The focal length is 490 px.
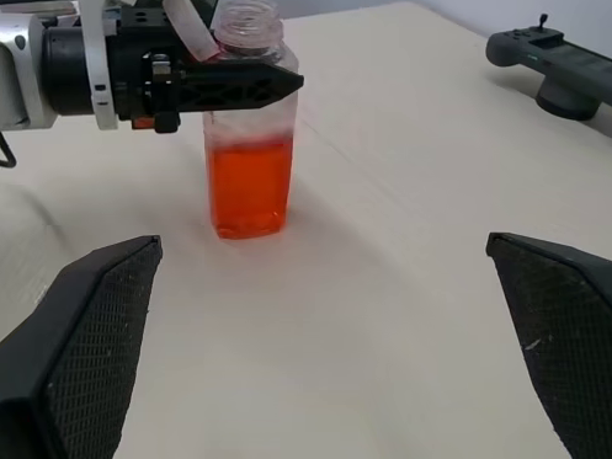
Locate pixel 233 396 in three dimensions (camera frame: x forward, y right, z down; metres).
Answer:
(0.262, -0.039, 0.090)

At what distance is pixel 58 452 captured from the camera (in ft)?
0.20

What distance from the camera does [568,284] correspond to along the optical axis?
8.1cm

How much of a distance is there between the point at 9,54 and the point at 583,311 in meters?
0.26

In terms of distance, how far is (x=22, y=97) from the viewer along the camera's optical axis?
23.6 centimetres

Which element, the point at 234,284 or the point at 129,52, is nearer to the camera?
the point at 129,52

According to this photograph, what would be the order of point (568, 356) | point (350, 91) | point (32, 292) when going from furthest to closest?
point (350, 91)
point (32, 292)
point (568, 356)

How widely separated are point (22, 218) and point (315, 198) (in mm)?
224

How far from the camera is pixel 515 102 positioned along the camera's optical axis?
56.2 cm

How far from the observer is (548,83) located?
54.5cm

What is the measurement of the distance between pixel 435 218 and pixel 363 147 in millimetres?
110

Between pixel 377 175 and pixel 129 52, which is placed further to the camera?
pixel 377 175

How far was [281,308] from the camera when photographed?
1.018ft

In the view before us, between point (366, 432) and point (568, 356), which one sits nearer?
point (568, 356)

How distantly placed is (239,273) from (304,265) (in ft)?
0.15

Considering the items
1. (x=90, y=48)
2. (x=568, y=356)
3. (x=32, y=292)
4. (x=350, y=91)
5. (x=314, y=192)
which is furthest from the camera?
(x=350, y=91)

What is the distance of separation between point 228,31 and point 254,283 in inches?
6.26

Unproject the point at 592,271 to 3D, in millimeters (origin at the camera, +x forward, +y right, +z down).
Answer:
(79, 45, 7)

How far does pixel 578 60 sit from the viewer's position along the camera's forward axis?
53.2 centimetres

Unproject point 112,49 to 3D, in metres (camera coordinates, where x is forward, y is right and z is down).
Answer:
(0.239, -0.100, -0.093)

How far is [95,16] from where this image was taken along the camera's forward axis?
22.1 cm

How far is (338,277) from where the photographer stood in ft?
1.10

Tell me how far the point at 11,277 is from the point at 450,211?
1.070 feet
